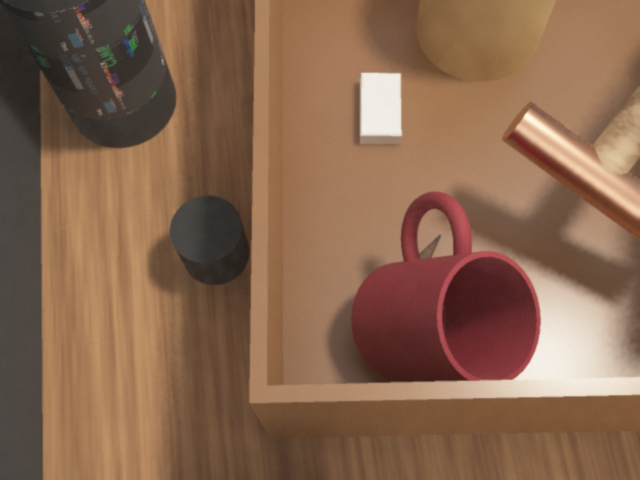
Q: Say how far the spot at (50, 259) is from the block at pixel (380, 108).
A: 24.3 cm
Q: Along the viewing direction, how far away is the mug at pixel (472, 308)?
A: 47.6 cm
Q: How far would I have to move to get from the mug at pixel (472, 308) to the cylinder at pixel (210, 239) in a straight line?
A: 16.2 cm
